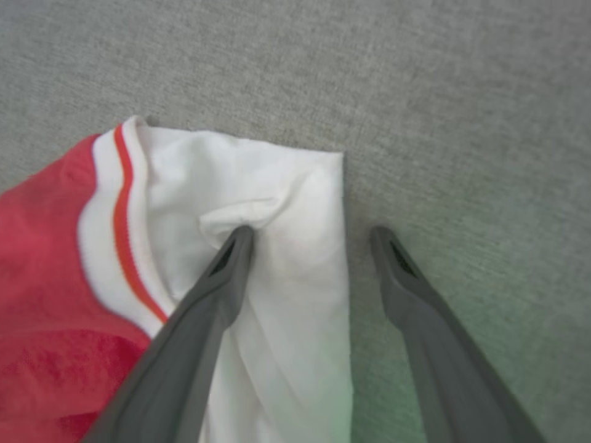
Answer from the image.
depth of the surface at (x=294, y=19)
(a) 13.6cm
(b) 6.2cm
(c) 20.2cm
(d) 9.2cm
d
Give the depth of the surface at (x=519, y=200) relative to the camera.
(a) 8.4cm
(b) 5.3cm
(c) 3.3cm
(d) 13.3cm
a
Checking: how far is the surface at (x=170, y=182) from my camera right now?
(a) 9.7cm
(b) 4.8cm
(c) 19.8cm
a
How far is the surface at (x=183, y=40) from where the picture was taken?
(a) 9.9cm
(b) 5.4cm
a
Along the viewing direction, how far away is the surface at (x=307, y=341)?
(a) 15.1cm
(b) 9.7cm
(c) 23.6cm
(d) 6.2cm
b
